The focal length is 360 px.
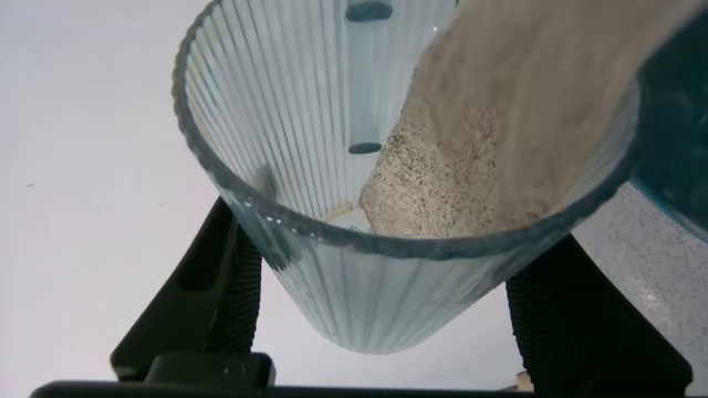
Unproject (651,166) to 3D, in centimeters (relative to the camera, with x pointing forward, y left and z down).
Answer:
(13.7, -11.8, -1.2)

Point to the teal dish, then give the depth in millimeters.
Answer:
(680, 133), 135 millimeters

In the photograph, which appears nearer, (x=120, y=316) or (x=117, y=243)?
(x=117, y=243)

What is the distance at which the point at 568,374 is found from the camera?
7.5 cm

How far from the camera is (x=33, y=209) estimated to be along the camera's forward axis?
1.026ft

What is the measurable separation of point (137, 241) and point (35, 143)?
0.13m

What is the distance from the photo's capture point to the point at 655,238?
0.913ft

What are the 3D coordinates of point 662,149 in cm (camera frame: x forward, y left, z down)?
(13.7, -12.2, -1.8)

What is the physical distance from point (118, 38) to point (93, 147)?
97mm

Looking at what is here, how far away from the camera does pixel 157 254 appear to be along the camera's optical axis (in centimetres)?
38.2

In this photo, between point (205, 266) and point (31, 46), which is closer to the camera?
point (205, 266)

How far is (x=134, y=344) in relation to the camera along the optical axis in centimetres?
6.7

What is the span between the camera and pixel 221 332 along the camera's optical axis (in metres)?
0.08

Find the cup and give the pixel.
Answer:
[332, 276]

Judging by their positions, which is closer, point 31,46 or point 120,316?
point 31,46

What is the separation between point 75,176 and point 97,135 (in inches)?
1.90

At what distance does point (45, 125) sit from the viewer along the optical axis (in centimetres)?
27.0

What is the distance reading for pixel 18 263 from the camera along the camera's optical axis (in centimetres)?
34.6

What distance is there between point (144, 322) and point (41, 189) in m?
0.32
